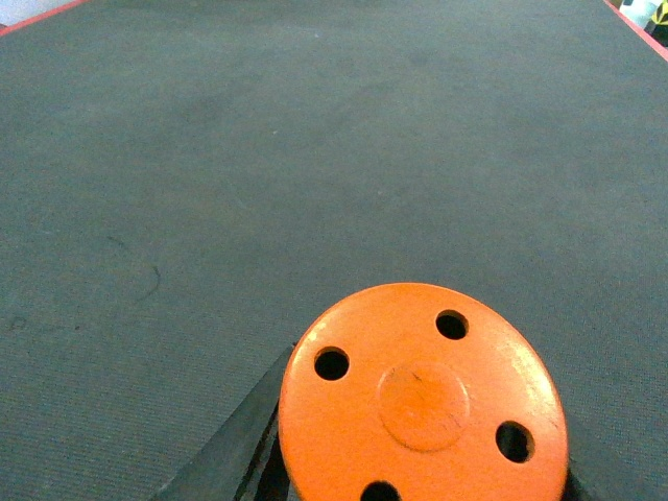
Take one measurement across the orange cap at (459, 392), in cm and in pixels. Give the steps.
Physical size ≈ 4.5 cm
Opposite edges: (282, 392), (556, 392)
Size in the image = 556 − 282 = 274 px
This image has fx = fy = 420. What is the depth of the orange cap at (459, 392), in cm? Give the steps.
Depth = focal length × physical size / size in the image = 420 × 4.5 / 274 = 6.9 cm
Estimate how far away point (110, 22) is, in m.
0.890
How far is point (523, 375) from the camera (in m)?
0.068
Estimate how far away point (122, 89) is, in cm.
62.6
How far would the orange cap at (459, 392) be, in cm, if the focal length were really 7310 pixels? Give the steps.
Depth = focal length × physical size / size in the image = 7310 × 4.5 / 274 = 120.1 cm
